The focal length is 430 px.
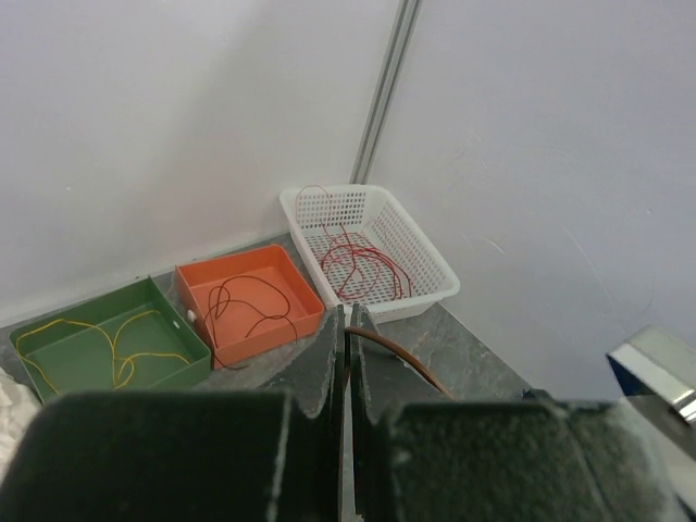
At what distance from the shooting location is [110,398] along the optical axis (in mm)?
34

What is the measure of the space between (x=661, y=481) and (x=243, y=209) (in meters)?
0.864

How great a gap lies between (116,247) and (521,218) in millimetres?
700

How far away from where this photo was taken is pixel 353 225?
1002 mm

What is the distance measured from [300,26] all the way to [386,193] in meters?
0.400

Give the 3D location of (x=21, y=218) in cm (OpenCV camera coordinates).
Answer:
(-45.8, -6.2, 58.0)

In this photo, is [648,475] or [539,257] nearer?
[648,475]

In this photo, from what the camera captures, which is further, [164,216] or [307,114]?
[307,114]

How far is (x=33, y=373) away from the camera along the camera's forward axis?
56.3cm

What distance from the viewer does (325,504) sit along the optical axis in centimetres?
6.8

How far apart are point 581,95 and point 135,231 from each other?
0.739 metres

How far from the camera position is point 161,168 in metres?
0.672

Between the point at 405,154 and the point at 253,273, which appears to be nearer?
the point at 253,273

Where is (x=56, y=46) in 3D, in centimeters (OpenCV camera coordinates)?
(-34.3, -24.9, 48.5)

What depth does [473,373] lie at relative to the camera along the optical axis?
2.577 feet

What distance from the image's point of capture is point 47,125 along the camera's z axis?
20.86 inches

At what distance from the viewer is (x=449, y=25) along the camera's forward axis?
745 mm

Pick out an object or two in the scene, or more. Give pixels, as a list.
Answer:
- thin brown cable [410,358]
